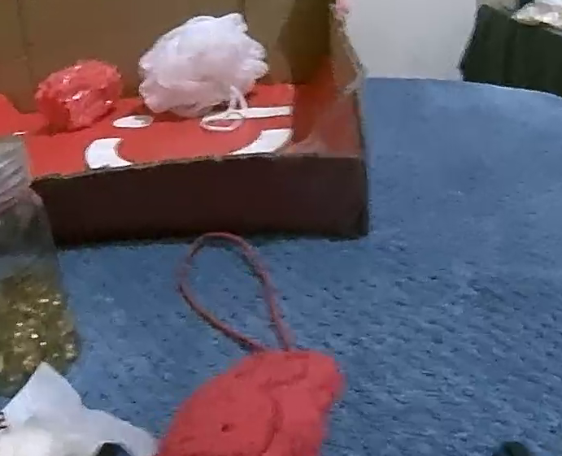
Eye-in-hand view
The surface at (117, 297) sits 18.6 centimeters from the camera.
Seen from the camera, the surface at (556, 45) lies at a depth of 76.3 centimeters.
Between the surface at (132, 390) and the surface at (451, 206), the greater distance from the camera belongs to the surface at (451, 206).
